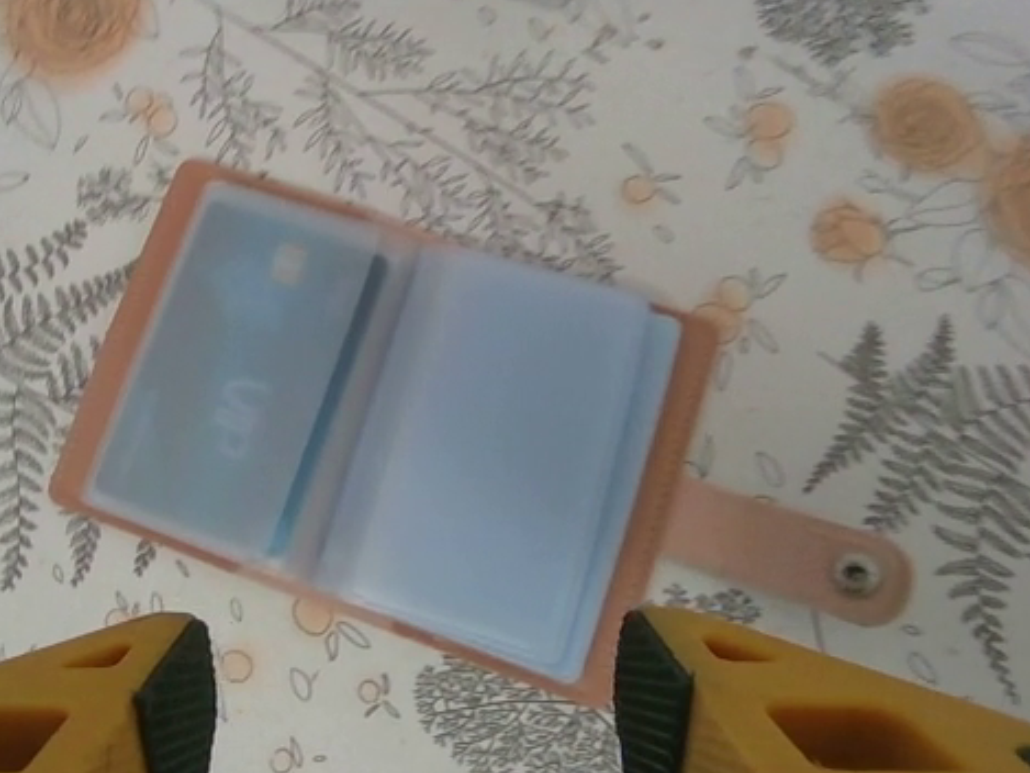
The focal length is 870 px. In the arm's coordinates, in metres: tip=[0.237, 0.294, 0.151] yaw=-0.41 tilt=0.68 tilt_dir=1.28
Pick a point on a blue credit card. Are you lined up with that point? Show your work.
Blue credit card: pixel (225, 411)
Spot straight below the gripper: (463, 584)
Offset right in the image ≈ -0.063 m
Offset up in the image ≈ 0.044 m
Image right, in the arm's axes = (cos(yaw), sin(yaw)) = (cos(-0.41), sin(-0.41)) = (0.917, -0.399)
Image up, in the arm's axes = (-sin(yaw), cos(yaw)) = (0.399, 0.917)
Move = offset right * image right + offset up * image up = -0.063 * (0.917, -0.399) + 0.044 * (0.399, 0.917) = (-0.040, 0.065) m
New position = tip + move = (0.237, 0.294) + (-0.040, 0.065) = (0.197, 0.359) m
Length of the move = sqrt((-0.040)^2 + 0.065^2) = 0.076 m
Lined up (within 0.02 m)? 0.076 >= 0.02, so no
